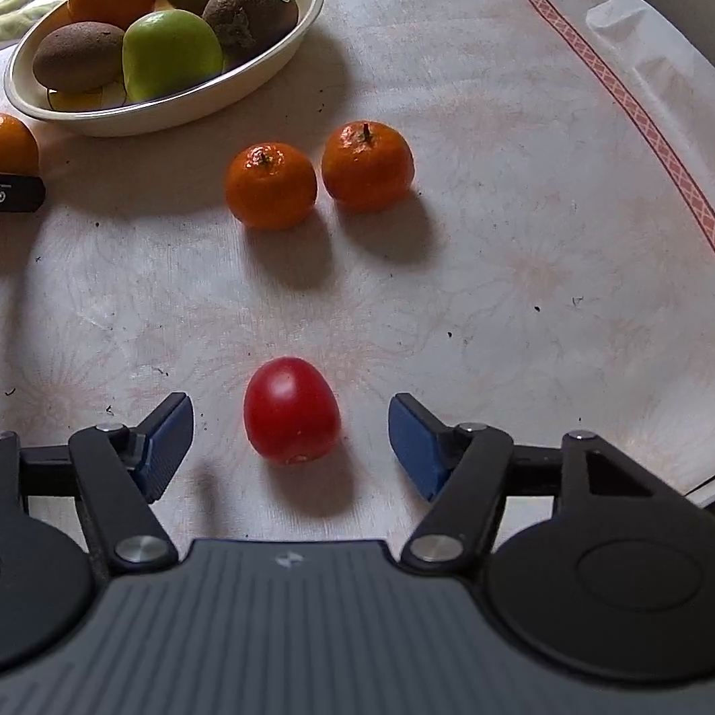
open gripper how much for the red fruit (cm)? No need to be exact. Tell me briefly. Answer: The red fruit has a width of 3cm.
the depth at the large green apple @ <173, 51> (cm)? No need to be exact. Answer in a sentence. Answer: The large green apple @ <173, 51> has a depth from the camera of 21cm.
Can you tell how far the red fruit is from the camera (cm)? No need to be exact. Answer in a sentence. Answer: Relative to the camera, the red fruit sits at a depth of 15cm.
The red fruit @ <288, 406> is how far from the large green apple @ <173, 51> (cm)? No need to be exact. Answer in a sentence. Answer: A straight line from the large green apple @ <173, 51> to the red fruit @ <288, 406> would be 17cm long.
